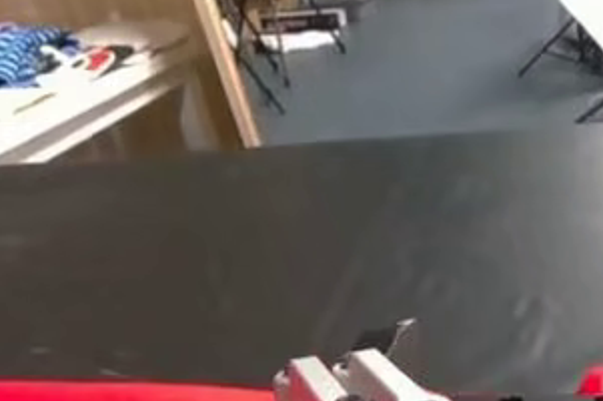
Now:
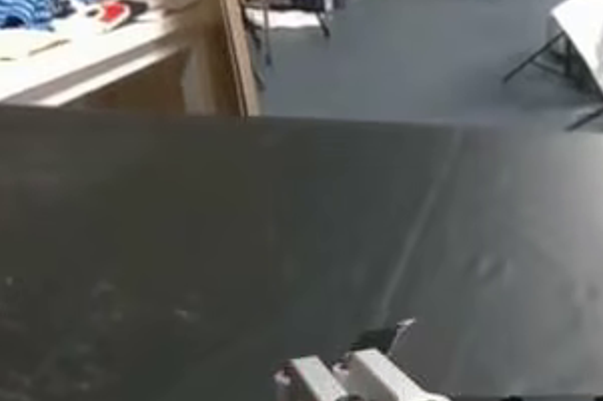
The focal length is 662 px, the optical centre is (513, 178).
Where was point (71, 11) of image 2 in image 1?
[55, 64]
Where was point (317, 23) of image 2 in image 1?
[332, 40]
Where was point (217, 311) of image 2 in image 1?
[146, 365]
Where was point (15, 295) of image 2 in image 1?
out of view
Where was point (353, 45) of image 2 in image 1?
[368, 57]
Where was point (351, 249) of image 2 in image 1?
[292, 282]
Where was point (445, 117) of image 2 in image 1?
[464, 118]
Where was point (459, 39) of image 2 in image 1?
[473, 38]
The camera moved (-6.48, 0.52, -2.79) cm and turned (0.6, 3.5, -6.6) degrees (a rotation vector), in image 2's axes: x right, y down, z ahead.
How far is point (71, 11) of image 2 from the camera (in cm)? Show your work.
In image 1: (55, 64)
Lens distortion: too large to triangulate
Depth: about 95.5 cm
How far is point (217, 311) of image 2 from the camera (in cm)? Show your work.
In image 1: (146, 365)
Lens distortion: small
Corrected for the turn = (146, 365) rotated by (-0.6, -3.5, 6.6) degrees = (70, 332)
Shift in x = 70 - 217 = -147 px
Pixels from centre = 70 - 513 = -443 px
Depth = (focal length * move right - pixels from centre * move ahead) / shift = (662 * (-6.48) - (-443) * (-2.79)) / (-147) = (-4289.76 - 1235.97) / (-147) = -5525.73 / (-147) = 37.6 cm
